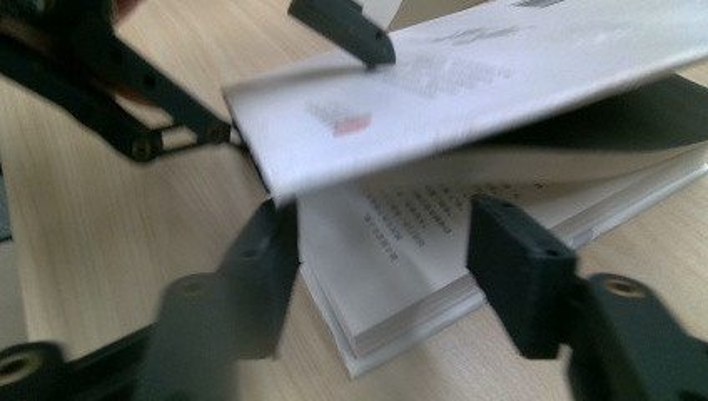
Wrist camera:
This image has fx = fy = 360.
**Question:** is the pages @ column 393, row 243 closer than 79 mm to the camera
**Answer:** no

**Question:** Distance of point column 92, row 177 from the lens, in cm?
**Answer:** Close to 20.4 cm.

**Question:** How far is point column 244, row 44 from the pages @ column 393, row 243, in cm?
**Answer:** ~20.3 cm

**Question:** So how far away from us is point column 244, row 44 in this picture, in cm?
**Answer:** Point column 244, row 44 sits about 26.9 cm away.

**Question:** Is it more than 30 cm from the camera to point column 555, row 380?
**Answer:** no

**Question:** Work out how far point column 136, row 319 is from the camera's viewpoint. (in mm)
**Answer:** That's 157 mm.

